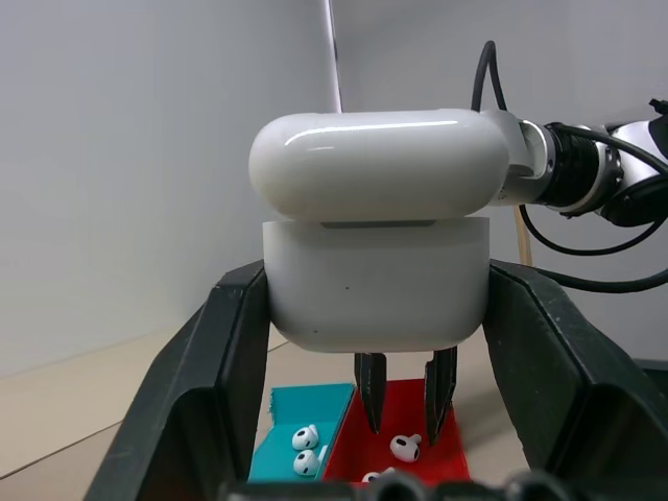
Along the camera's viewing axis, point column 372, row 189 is 3.0 in out.
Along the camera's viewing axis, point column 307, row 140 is 2.9 in out.
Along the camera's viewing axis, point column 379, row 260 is 3.4 in out.
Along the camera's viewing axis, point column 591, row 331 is 2.5 in out.
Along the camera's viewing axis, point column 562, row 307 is 2.7 in out.
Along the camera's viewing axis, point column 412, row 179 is 2.9 in out.
